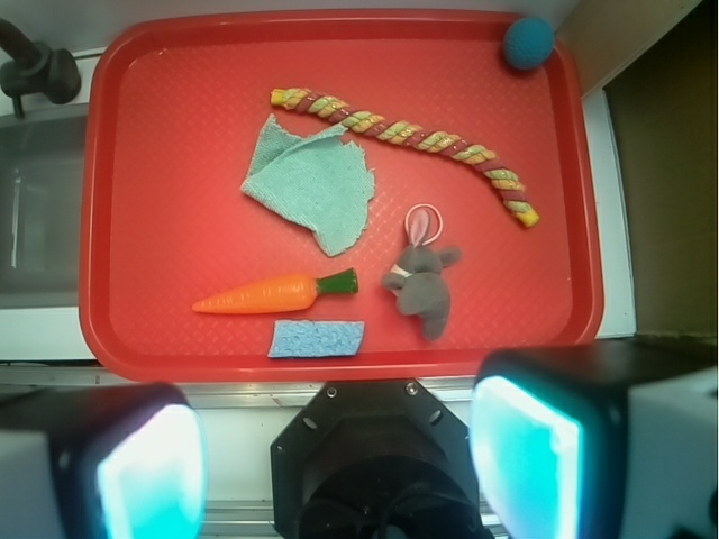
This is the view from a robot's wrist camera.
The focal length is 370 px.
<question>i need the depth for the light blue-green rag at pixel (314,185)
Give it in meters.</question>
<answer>0.280 m</answer>
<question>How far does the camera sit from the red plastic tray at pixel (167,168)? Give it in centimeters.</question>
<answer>30.0 cm</answer>
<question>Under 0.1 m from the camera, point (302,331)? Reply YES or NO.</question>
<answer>NO</answer>
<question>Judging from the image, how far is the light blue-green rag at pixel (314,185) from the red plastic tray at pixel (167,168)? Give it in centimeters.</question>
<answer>12.5 cm</answer>
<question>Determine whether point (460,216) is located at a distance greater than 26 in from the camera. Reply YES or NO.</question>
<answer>NO</answer>
